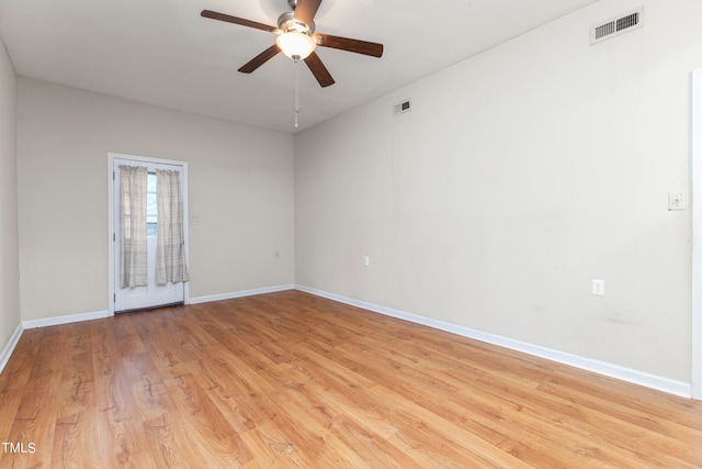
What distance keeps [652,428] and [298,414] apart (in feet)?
6.72

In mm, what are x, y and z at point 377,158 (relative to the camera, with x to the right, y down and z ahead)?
(364, -1025, 4285)

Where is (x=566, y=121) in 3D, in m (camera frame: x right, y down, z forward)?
(1.79, -0.94, 2.62)

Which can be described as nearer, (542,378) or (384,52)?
(542,378)

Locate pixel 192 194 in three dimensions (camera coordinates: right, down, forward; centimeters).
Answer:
(-242, -60, 484)

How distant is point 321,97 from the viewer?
4234mm

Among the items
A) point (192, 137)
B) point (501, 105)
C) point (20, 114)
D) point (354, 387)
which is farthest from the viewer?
point (192, 137)

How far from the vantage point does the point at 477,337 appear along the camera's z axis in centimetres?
323

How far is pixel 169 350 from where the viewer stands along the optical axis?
3.00 metres

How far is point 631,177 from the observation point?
2.33 m

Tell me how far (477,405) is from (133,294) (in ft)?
14.8

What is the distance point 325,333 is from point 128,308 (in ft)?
9.54

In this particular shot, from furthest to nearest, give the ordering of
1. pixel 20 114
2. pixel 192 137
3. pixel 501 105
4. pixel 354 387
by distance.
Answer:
pixel 192 137, pixel 20 114, pixel 501 105, pixel 354 387

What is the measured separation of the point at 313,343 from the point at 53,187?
3.65m

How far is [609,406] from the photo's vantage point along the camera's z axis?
6.65 ft

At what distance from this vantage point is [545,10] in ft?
8.38

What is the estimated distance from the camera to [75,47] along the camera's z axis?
3.02 m

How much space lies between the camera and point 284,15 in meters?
2.20

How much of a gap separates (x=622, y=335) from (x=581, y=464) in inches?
51.0

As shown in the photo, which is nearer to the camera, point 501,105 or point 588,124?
point 588,124

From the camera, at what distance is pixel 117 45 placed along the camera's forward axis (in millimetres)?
2984

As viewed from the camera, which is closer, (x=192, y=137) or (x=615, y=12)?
(x=615, y=12)

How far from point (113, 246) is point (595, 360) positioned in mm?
5414
